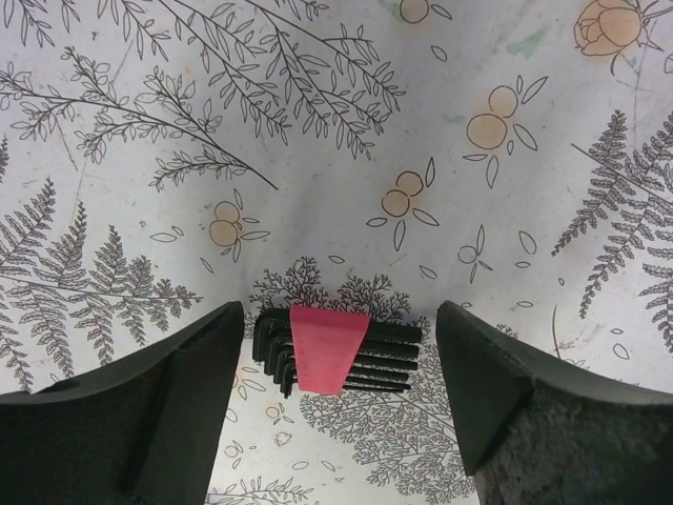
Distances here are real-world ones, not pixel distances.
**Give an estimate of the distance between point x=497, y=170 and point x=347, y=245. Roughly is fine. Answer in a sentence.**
Point x=347, y=245 lies at a distance from point x=497, y=170 of about 6 cm.

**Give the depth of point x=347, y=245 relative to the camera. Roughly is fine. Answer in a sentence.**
The distance between the lens and point x=347, y=245 is 14 cm.

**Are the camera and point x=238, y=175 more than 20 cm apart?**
no

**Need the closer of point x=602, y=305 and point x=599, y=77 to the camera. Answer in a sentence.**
Of point x=602, y=305 and point x=599, y=77, the shallower in depth is point x=599, y=77.

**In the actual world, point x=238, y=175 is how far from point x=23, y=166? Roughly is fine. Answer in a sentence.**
Going straight from point x=238, y=175 to point x=23, y=166 covers 7 cm.

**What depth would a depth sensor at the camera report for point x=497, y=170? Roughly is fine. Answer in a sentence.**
In camera coordinates, point x=497, y=170 has a depth of 13 cm.

